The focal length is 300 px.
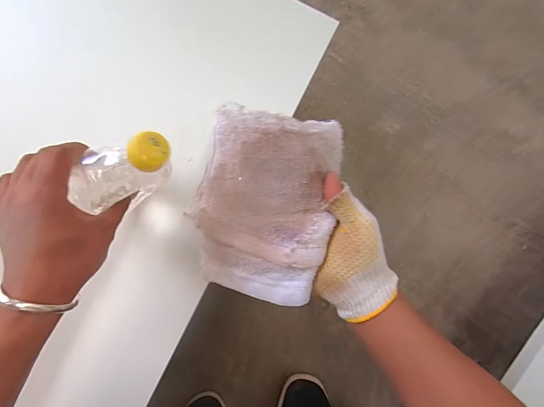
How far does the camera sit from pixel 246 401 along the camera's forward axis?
0.585 meters

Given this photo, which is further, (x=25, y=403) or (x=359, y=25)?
(x=359, y=25)

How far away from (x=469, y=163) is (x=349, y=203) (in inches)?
17.66

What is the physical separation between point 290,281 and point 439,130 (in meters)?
0.475

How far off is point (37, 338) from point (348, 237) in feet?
0.910

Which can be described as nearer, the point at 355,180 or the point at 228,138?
the point at 228,138

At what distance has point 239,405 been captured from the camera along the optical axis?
0.583 m

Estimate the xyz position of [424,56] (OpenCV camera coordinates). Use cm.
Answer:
(30.1, -29.1, 59.5)

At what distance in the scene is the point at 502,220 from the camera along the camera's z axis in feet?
1.948

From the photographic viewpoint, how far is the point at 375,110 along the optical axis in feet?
1.947

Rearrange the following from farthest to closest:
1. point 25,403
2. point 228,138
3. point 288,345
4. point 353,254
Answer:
point 288,345, point 25,403, point 228,138, point 353,254

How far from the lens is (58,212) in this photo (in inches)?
9.35

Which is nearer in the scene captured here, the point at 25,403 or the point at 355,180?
the point at 25,403

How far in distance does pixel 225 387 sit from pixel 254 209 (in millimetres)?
432

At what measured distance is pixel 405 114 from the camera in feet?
1.946

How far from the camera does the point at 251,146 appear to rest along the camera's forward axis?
313mm

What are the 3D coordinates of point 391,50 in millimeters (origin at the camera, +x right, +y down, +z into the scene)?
(236, -302, 593)

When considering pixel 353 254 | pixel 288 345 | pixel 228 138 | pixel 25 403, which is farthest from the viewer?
pixel 288 345

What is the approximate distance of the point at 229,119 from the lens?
12.94 inches

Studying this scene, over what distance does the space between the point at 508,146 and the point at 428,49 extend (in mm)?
251

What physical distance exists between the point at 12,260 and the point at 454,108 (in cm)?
70.4

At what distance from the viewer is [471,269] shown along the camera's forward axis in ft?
1.946

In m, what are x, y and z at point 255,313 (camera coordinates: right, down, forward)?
(-0.030, 0.206, 0.562)
